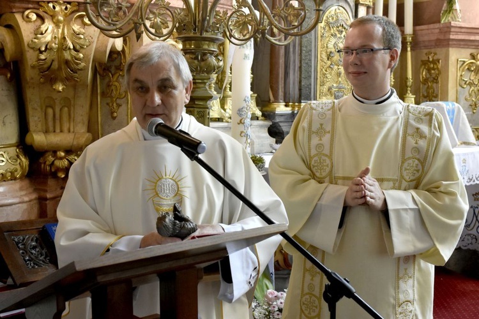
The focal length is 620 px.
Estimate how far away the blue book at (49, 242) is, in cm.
302.7
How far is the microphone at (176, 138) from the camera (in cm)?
168.3
